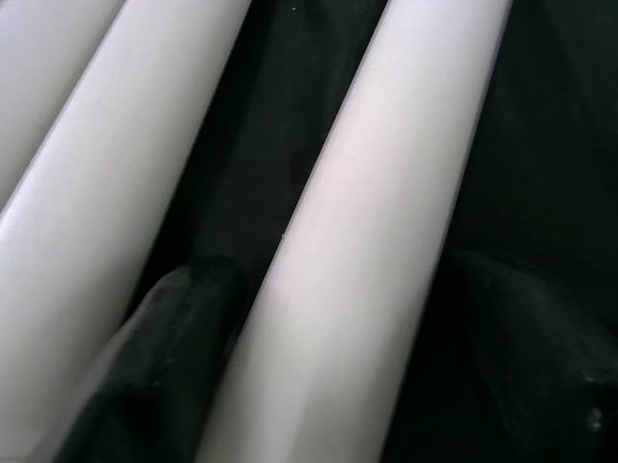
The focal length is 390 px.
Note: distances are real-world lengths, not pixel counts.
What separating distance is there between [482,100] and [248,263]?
7.7 centimetres

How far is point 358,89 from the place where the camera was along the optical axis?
9.9cm

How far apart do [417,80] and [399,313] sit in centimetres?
5.7

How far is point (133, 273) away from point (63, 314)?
0.016 meters

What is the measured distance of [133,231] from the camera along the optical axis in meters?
0.088

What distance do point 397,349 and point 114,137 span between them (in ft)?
0.254

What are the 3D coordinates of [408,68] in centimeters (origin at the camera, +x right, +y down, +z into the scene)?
(2.5, -3.9, 9.6)

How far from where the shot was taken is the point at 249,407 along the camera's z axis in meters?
0.071

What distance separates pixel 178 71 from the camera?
0.332 feet

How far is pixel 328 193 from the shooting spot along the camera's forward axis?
8.7 centimetres

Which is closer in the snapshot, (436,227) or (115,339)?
(115,339)

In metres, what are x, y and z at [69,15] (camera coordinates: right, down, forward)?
(-0.064, -0.057, 0.104)

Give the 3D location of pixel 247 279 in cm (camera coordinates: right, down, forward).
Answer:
(-1.5, 1.3, 9.4)

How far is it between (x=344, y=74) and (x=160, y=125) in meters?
0.055

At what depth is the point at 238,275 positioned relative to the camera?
8.6cm

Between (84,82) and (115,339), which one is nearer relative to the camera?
(115,339)

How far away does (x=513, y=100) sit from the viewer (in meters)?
0.112

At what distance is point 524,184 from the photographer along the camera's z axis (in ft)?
0.336

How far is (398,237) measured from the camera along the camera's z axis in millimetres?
83
